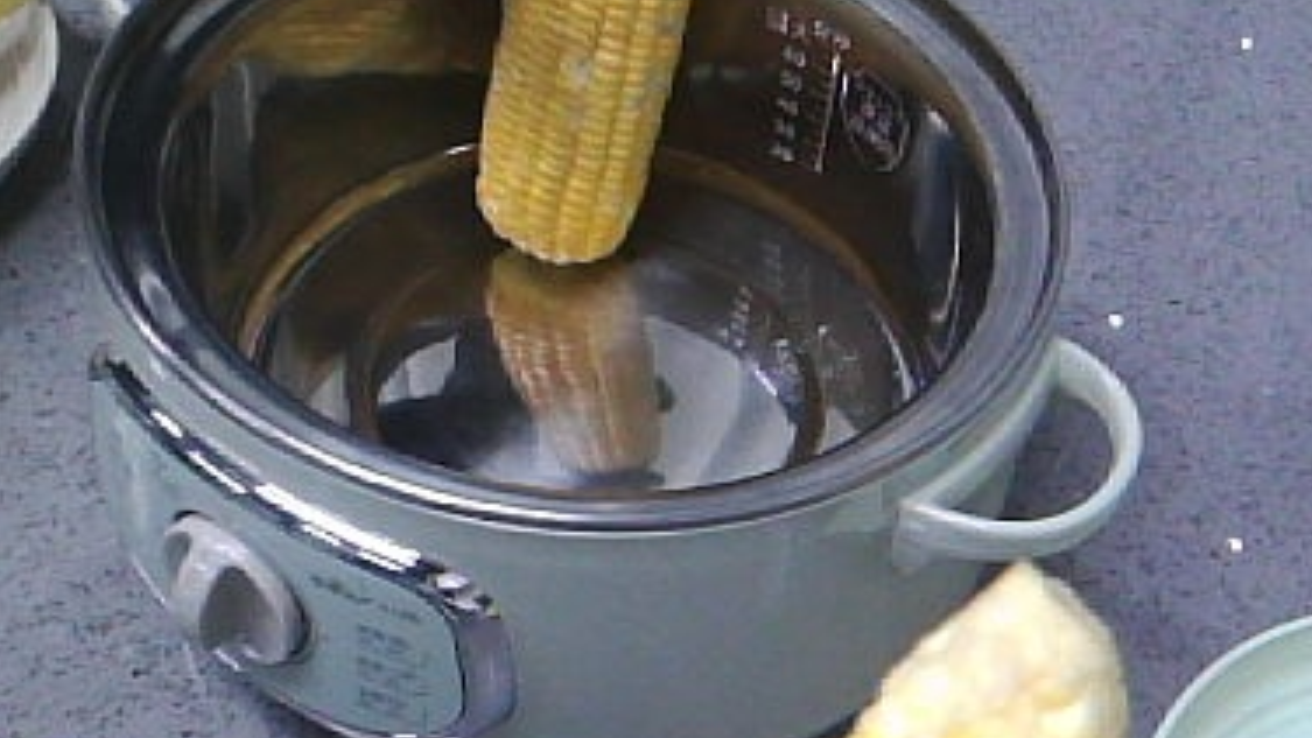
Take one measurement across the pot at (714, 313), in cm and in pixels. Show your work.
Actual size ≈ 21.9 cm
Endpoints: (107, 351), (1053, 292)
Apparent size = √((1053 − 107)² + (351 − 292)²) = 948 px
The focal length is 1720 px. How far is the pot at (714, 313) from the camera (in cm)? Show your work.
Distance from the camera = focal length × actual size ÷ apparent size = 1720 × 21.9 ÷ 948 = 39.7 cm
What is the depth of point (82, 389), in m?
0.525
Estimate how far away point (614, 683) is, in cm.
40.5
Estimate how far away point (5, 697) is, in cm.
46.4
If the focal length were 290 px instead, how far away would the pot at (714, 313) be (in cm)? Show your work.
Distance from the camera = focal length × actual size ÷ apparent size = 290 × 21.9 ÷ 948 = 6.7 cm
